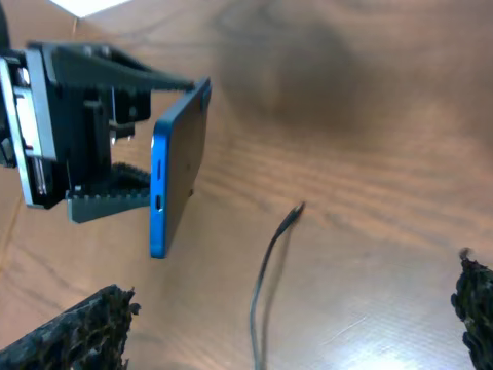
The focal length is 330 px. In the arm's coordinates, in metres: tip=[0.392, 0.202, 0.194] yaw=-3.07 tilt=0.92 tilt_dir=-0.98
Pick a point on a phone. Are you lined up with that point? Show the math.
Phone: at (166, 190)
Spot straight below the gripper: (423, 302)
Error right in the image ≈ -0.066 m
Error up in the image ≈ 0.048 m
Image right, in the arm's axes = (cos(yaw), sin(yaw)) = (cos(-3.07), sin(-3.07)) = (-0.997, -0.072)
Image up, in the arm's axes = (-sin(yaw), cos(yaw)) = (0.072, -0.997)
Move = error right · image right + error up · image up = -0.066 · (-0.997, -0.072) + 0.048 · (0.072, -0.997) = (0.069, -0.043) m
Goal = tip + move = (0.392, 0.202) + (0.069, -0.043) = (0.461, 0.159) m
Length of the move = √(0.069² + (-0.043)²) = 0.081 m
Lined up (within 0.02 m)? 0.081 ≥ 0.02, so no
